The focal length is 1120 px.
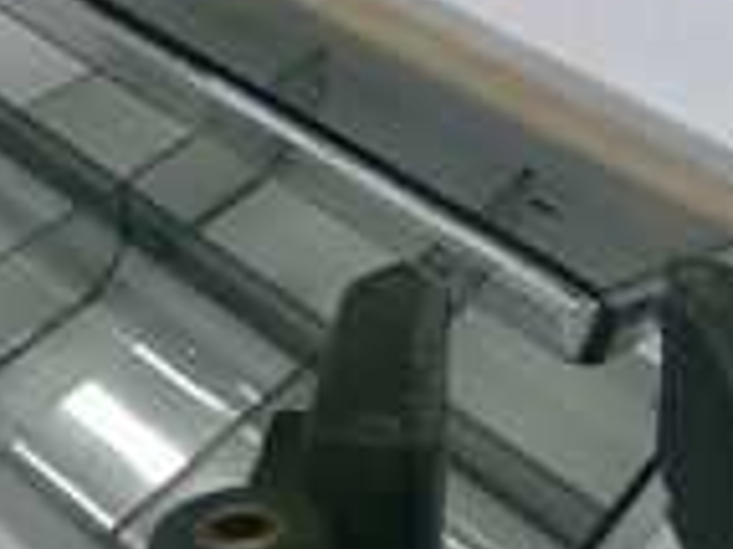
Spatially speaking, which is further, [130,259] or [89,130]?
[89,130]

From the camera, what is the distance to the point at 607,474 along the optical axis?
0.21 meters

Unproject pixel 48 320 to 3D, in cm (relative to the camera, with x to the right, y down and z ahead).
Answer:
(-6.5, 1.0, 23.6)

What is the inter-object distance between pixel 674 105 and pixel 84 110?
0.15 m

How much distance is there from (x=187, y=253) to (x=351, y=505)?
0.563 feet

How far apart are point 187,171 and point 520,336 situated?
0.09m

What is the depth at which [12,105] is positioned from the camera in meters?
0.28

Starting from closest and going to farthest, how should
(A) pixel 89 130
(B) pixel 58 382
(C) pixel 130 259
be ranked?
(B) pixel 58 382 < (C) pixel 130 259 < (A) pixel 89 130

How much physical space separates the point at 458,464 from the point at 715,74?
0.16 m

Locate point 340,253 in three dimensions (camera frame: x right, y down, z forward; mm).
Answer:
(-5, -5, 251)

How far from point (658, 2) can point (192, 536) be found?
296mm

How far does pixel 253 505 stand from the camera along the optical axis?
70mm

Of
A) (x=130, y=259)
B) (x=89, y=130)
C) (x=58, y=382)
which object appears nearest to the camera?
(x=58, y=382)

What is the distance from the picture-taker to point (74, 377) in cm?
22.7

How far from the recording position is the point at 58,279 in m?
0.24

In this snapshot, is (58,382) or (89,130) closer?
(58,382)

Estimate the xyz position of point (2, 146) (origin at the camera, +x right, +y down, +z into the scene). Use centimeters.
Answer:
(-8.3, -2.9, 26.3)

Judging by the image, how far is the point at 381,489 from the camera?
7.3cm

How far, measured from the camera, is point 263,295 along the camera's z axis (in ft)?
0.77

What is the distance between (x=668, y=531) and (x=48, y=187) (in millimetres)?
156

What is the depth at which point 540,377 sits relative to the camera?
9.08 inches

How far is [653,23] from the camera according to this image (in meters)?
0.32
